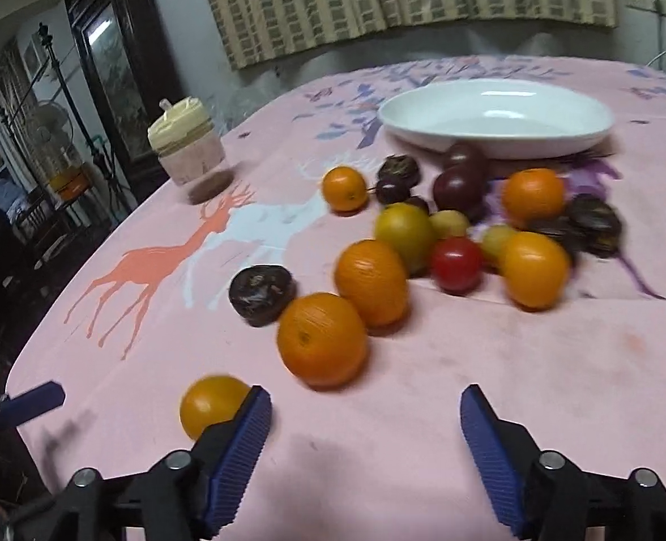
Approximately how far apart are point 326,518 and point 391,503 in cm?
2.6

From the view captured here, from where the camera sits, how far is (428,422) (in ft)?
0.434

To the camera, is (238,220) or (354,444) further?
(238,220)

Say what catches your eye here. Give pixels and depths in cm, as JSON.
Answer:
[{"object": "red tomato", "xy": [457, 263], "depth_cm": 17.3}, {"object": "yellow-green fruit", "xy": [403, 231], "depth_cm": 18.7}]

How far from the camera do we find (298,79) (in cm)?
129.8

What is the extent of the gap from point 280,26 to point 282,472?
1415mm

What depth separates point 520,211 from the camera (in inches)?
7.50

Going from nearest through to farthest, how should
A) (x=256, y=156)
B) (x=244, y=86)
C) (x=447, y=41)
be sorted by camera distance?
(x=256, y=156)
(x=447, y=41)
(x=244, y=86)

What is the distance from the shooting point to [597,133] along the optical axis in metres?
0.211

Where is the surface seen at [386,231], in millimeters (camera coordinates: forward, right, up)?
(191, 29, 22)

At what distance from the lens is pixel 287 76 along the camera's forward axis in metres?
1.304

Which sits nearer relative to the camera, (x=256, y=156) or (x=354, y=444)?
(x=354, y=444)

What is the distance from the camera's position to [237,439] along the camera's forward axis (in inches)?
3.38

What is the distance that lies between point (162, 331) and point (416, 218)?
0.198 m

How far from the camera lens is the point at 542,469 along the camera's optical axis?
60 millimetres

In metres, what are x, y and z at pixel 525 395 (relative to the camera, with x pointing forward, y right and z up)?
(0.125, 0.081, -0.052)

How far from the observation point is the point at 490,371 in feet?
0.459

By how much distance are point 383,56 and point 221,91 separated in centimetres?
78.8
